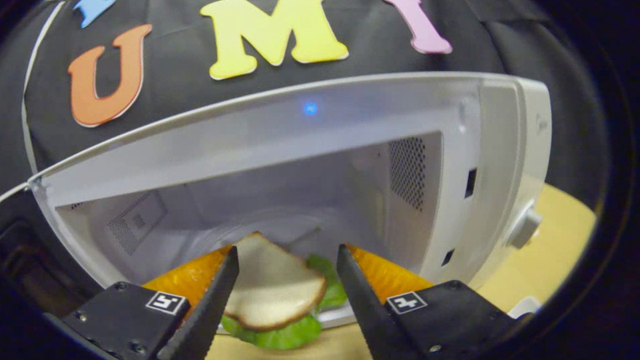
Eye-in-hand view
1. how far away is point [232, 310] from the camera in this shot
[1] 14.4cm
[2] 28.8cm
[1] 14.4cm
2. Pick the farther one: point [238, 42] or point [363, 53].
[1] point [238, 42]
[2] point [363, 53]
[2] point [363, 53]
3. What's the camera's distance to point [173, 304]?
[1] 1.4cm
[2] 0.7cm
[3] 2.8cm
[4] 5.7cm
[4] 5.7cm
